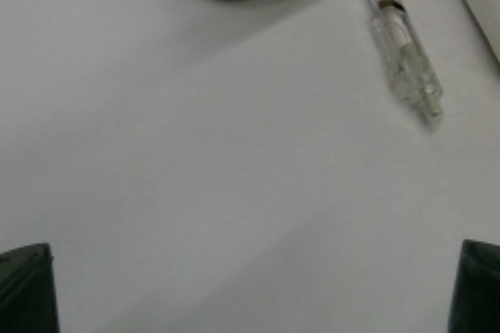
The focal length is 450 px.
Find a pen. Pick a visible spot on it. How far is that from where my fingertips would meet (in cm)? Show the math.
Where the fingertips would meet: at (245, 265), depth ~ 11.4 cm
Pen: at (403, 55), depth ~ 18.7 cm
Ahead = object depth - fingertip depth = 18.7 - 11.4 = 7.3 cm
Right of the fingertips ~ 7.2 cm
Down from the fingertips ~ -8.2 cm
Straight-line distance = sqrt(ahead**2 + right**2 + down**2) = sqrt(7.3**2 + 7.2**2 + (-8.2)**2) = 13.1 cm
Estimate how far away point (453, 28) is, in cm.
20.9
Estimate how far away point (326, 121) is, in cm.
17.5
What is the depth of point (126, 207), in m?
0.149
